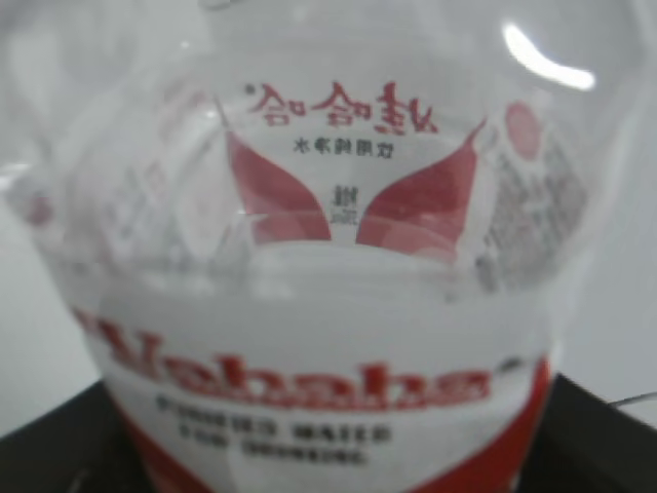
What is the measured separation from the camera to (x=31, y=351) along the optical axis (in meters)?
0.308

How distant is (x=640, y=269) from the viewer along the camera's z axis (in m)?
0.337

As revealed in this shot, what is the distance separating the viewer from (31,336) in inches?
12.30

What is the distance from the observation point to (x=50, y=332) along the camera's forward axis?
12.91 inches

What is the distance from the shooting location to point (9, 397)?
0.926ft

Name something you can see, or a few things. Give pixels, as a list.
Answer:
- bottle (329, 308)

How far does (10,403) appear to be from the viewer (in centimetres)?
28.2

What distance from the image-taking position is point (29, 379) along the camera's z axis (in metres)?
0.299
